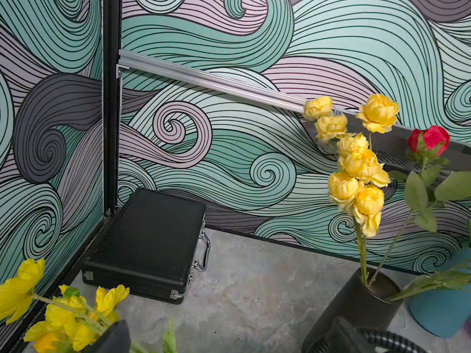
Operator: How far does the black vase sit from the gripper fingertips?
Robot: 387 mm
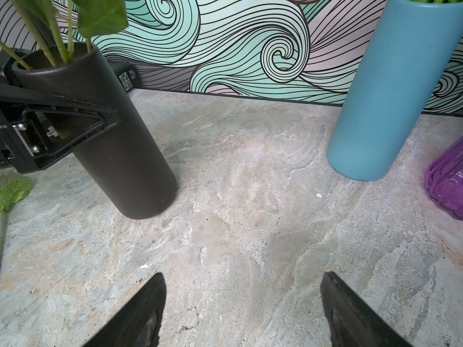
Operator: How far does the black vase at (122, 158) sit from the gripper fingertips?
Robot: 213 mm
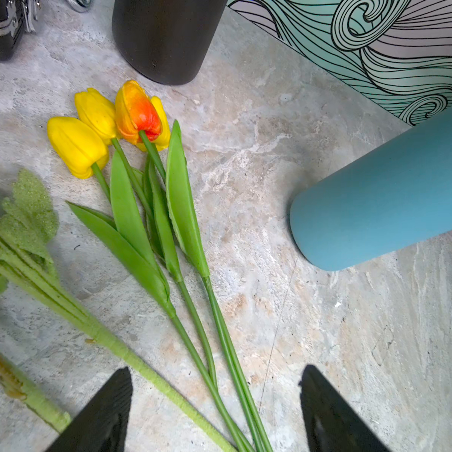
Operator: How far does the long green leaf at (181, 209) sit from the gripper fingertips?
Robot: 136 mm
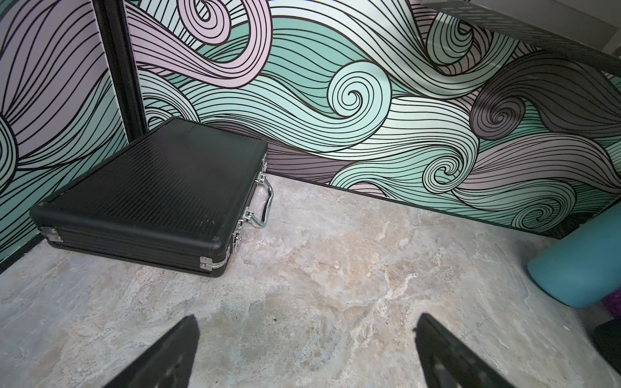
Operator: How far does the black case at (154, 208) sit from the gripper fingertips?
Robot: 271 mm
